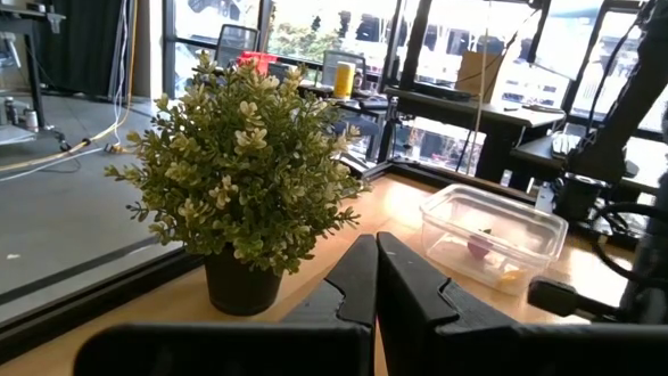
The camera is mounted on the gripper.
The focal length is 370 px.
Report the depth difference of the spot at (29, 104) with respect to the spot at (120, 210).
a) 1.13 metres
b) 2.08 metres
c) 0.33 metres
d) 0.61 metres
a
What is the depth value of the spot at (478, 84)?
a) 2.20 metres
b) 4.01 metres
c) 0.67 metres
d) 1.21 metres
d
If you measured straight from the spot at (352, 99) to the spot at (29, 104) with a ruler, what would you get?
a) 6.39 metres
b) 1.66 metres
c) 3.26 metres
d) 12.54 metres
c
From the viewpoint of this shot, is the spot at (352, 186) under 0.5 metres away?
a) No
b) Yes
b
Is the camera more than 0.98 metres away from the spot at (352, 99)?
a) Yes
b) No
a
